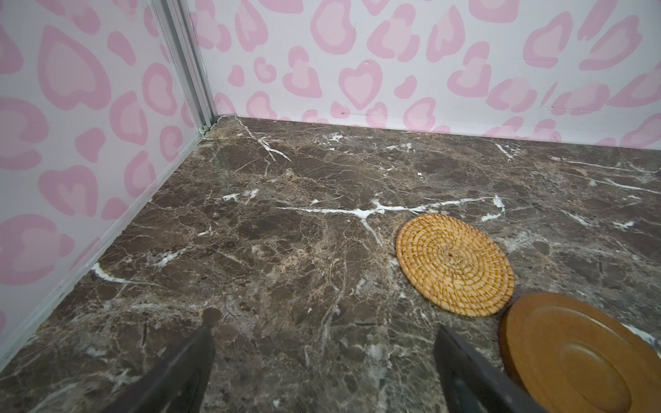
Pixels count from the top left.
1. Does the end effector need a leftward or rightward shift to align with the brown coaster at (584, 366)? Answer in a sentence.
The brown coaster at (584, 366) lies to the gripper's right.
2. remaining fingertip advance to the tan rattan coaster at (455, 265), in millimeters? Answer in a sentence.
The forward offset of the tan rattan coaster at (455, 265) from the gripper's fingertips along the tool axis is 110mm.
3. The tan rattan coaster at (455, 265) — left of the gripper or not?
no
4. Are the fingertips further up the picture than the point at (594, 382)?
Yes.
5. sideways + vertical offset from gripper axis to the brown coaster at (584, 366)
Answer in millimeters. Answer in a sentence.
The in-plane displacement from the gripper axis to the brown coaster at (584, 366) amounts to 188mm right and 82mm down.
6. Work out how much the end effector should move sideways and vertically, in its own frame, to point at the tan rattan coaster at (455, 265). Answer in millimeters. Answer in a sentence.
Aligning the claw with the tan rattan coaster at (455, 265) in the gripper frame takes 130mm right and 59mm down.
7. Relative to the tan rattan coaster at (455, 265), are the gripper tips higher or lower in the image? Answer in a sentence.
In the image, the gripper tips appear lower than the tan rattan coaster at (455, 265).
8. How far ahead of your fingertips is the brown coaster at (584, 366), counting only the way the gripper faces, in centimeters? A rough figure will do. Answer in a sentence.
The approach-axis offset between the TCP and the brown coaster at (584, 366) is 4cm.
